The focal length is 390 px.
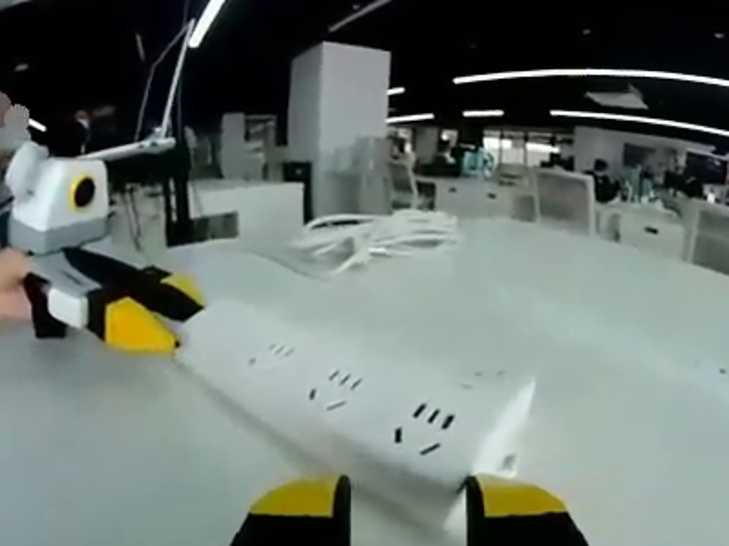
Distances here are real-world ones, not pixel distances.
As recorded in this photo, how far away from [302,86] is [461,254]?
4977mm

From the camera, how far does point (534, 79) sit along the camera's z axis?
4.431 metres

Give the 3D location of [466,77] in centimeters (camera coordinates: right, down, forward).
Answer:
(134.3, -277.8, 480.8)

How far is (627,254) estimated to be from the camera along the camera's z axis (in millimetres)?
619

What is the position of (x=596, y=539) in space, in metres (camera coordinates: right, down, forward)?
(0.085, 0.099, 0.099)

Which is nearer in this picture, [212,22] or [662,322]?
[662,322]

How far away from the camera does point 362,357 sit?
0.181 meters

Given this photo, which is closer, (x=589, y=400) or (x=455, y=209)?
(x=589, y=400)

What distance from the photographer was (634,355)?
0.787 ft

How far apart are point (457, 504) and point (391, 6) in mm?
4604

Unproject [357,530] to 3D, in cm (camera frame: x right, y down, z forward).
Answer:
(-0.5, 9.3, 11.9)

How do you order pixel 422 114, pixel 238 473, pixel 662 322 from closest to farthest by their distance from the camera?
pixel 238 473, pixel 662 322, pixel 422 114

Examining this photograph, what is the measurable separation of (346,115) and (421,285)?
184.90 inches

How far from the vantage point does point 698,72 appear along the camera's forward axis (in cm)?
270.1

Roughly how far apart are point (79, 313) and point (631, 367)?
0.376 m

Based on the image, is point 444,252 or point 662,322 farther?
point 444,252

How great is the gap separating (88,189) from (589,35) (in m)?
4.615

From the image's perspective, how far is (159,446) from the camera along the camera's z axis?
0.517 feet

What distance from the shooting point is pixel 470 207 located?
283.7cm

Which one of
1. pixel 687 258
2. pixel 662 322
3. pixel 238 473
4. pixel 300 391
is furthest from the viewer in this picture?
pixel 687 258

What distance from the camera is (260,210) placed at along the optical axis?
206.8cm

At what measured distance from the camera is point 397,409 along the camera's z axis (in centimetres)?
14.8

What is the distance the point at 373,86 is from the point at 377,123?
523 millimetres
